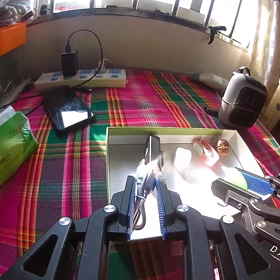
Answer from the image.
The distance from the camera to pixel (207,219) comes out to 0.07 meters.
Of pixel (49,212) and pixel (117,20), the camera is closer to pixel (49,212).
Ranking pixel (216,188) and pixel (191,141) by depth, the farther comes out as pixel (191,141).
From the viewpoint of this photo, pixel (262,173) is 0.18 meters away.
Seen from the camera, pixel (200,217) lies at a depth of 0.07 meters.
